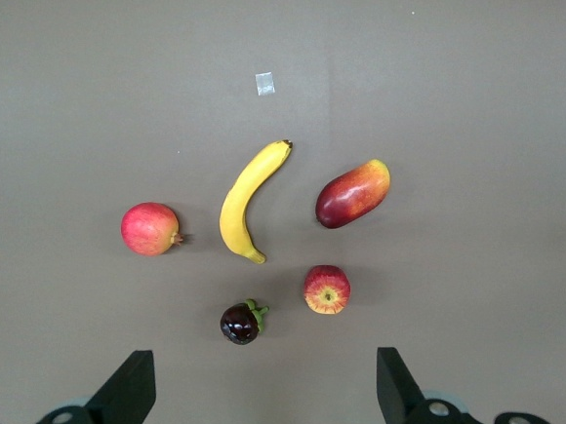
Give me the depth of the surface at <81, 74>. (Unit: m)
Somewhere near 0.553 m.
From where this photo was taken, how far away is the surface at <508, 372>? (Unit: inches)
Close to 24.0 in.
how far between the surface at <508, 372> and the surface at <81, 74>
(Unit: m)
Somewhere around 0.816 m.
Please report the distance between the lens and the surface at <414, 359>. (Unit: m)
Looks like 0.613 m.
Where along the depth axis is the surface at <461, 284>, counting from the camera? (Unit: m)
Close to 0.586 m.
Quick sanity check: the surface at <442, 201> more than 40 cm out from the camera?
Yep
